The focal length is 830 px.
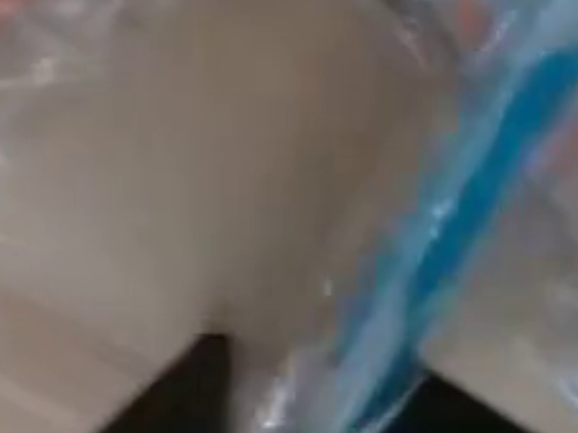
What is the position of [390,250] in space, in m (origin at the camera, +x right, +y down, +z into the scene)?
(0.011, 0.004, 0.091)

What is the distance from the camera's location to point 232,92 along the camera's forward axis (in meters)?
0.091

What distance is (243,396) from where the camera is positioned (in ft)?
0.353

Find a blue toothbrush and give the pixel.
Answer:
(495, 187)

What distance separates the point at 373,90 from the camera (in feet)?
0.296

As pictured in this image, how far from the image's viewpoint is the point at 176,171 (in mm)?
96

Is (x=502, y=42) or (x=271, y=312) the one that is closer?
(x=502, y=42)

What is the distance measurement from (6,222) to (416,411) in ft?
0.170

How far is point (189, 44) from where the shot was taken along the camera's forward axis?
0.285 feet

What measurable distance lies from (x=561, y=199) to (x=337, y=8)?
3.3cm

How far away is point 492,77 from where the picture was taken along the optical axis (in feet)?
0.271

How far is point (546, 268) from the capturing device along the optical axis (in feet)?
0.318

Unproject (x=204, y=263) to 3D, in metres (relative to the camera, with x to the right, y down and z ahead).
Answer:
(-0.011, 0.006, 0.102)

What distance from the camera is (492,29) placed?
3.28 inches

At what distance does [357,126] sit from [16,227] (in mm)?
42

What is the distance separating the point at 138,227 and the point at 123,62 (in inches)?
0.83

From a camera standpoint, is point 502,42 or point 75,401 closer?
point 502,42

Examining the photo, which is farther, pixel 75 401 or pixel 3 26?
pixel 75 401
